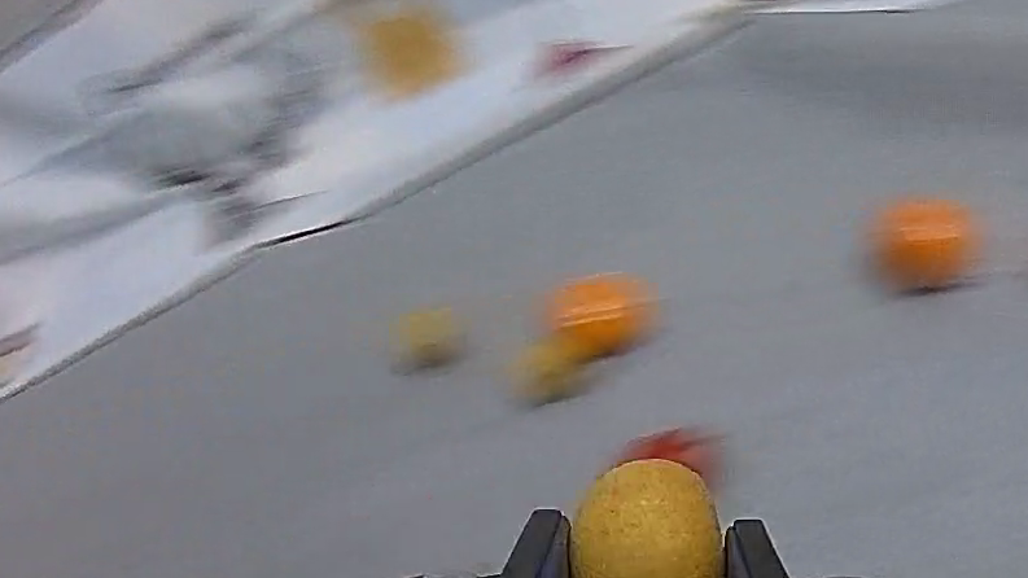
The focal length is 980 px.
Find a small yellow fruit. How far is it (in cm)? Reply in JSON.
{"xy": [647, 546], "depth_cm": 13.0}
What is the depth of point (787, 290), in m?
0.413
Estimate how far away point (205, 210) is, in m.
0.649
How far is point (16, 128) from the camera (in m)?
0.601
